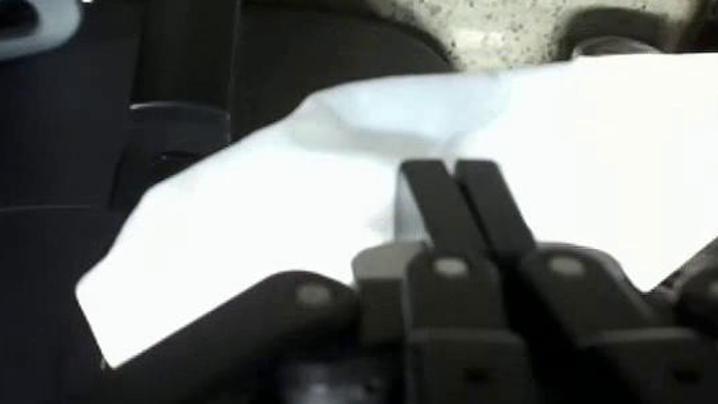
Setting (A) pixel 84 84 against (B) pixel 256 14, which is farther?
(B) pixel 256 14

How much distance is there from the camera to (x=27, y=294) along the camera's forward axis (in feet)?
1.054

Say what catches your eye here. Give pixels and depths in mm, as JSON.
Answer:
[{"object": "white paper", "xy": [328, 178], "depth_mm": 179}]

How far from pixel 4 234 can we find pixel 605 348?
278 mm

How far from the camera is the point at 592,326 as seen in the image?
118 mm

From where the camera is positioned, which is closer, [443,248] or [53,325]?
[443,248]

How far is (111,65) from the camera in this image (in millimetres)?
413

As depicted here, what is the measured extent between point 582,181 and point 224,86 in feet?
0.566

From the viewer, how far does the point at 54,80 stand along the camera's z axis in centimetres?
40.4

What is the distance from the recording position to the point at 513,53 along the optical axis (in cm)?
49.9

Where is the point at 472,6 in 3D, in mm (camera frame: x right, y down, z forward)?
(54, -95, 479)

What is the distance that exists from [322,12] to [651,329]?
370 mm

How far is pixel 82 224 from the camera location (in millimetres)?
345

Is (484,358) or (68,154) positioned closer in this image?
(484,358)

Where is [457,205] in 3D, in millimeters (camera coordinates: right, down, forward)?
(15, 0, 153)

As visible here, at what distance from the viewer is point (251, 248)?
7.19 inches

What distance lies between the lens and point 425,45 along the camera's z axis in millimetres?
480

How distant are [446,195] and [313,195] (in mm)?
33
